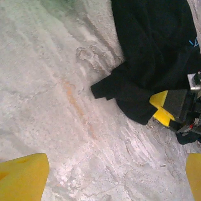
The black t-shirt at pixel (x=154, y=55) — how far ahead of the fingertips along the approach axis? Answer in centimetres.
29.9
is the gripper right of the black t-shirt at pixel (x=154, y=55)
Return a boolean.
False
